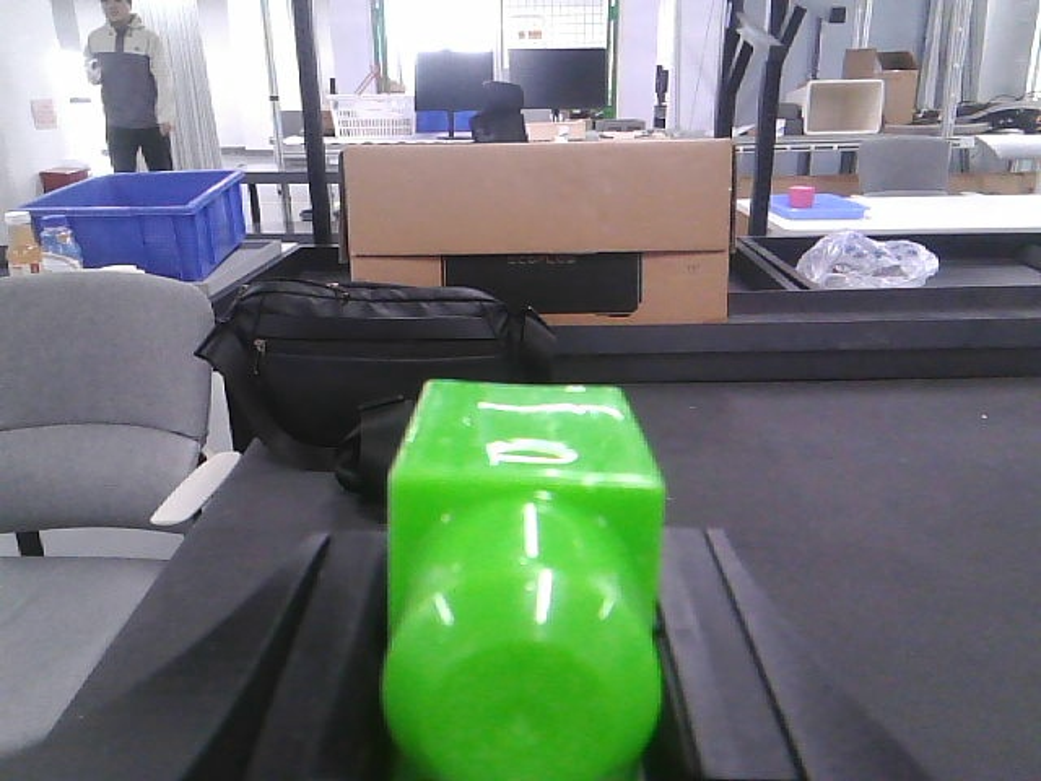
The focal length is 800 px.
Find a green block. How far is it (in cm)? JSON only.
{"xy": [524, 667], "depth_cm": 7.5}
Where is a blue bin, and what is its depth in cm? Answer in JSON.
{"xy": [139, 220], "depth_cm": 148.5}
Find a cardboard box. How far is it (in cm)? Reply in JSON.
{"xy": [537, 202], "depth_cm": 92.6}
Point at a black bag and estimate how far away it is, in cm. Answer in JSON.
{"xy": [366, 366], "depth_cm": 80.7}
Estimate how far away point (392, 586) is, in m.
0.088
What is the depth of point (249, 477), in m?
0.780
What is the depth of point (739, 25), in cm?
168.6
